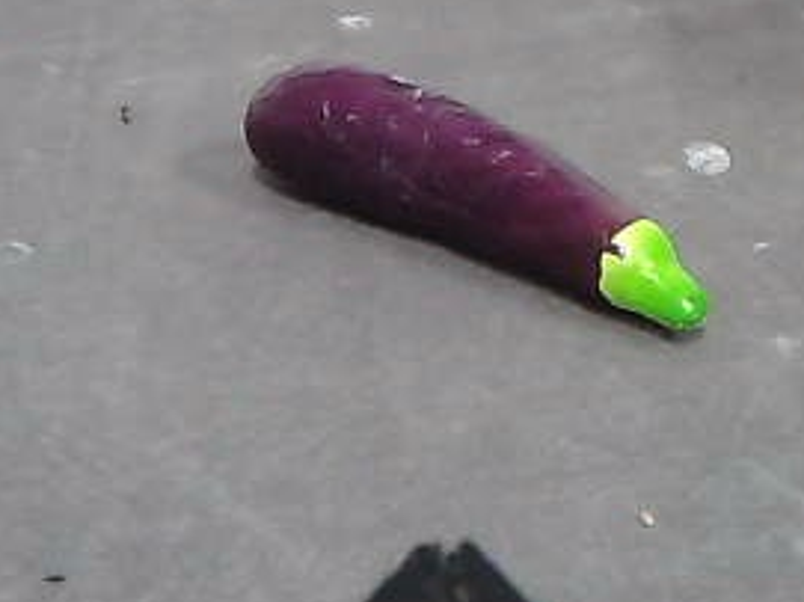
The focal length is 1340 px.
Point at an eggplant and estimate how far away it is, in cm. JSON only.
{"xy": [372, 143], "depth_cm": 40.2}
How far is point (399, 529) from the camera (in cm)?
30.5
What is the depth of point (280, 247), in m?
0.41
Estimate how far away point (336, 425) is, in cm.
33.6
